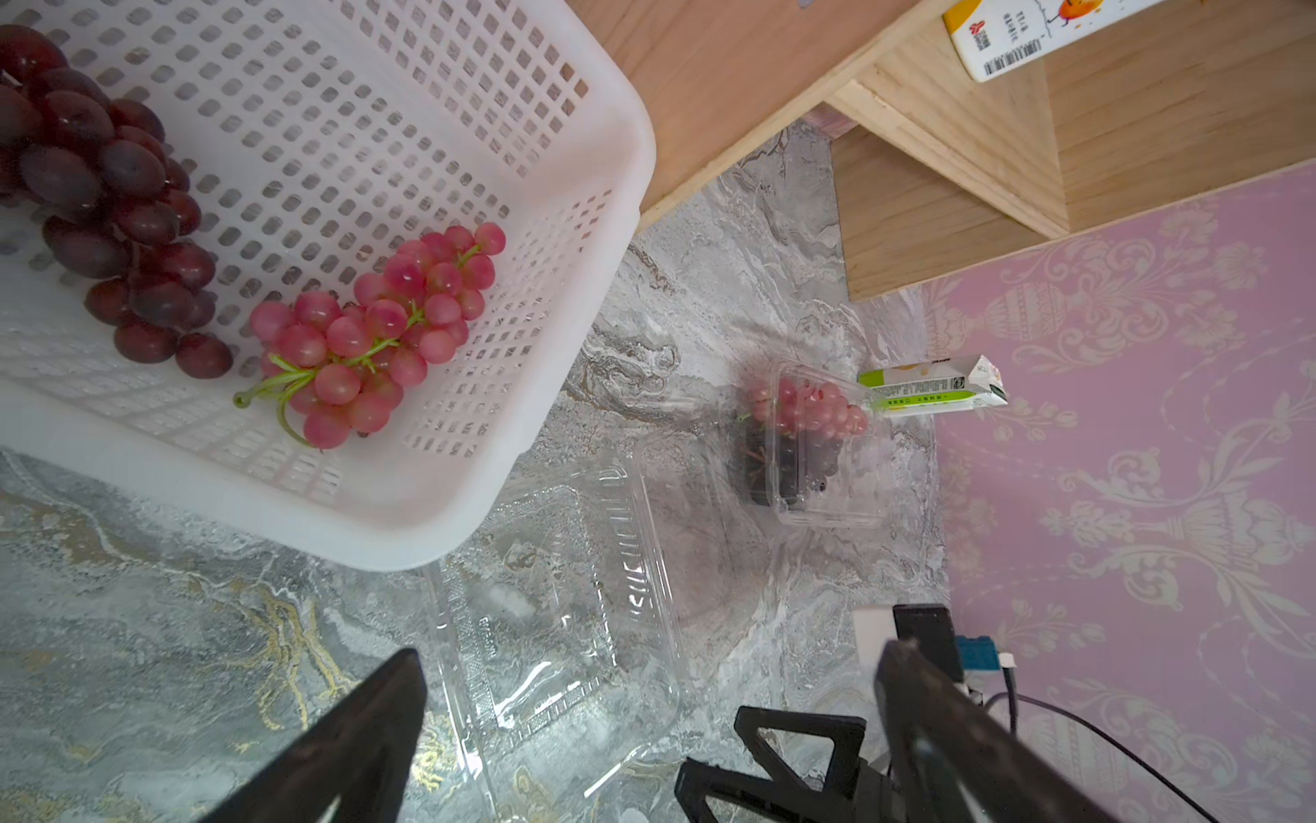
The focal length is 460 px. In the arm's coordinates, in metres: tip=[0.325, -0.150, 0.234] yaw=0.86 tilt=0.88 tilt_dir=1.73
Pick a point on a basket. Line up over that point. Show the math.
Basket: at (628, 142)
Where the gripper would land: (420, 550)
Gap right in the image ≈ 0.073 m
Gap up in the image ≈ 0.216 m
Image right, in the arm's axes = (cos(yaw), sin(yaw)) = (cos(0.86), sin(0.86)) = (0.652, 0.758)
Image up, in the arm's axes = (-sin(yaw), cos(yaw)) = (-0.758, 0.652)
Move = gap right × image right + gap up × image up = 0.073 × (0.652, 0.758) + 0.216 × (-0.758, 0.652) = (-0.116, 0.196) m
Goal = tip + move = (0.325, -0.150) + (-0.116, 0.196) = (0.209, 0.046) m
Distance to move = √((-0.116)² + 0.196²) = 0.228 m
Lined up before the move (within 0.02 m)? 0.228 ≥ 0.02, so no
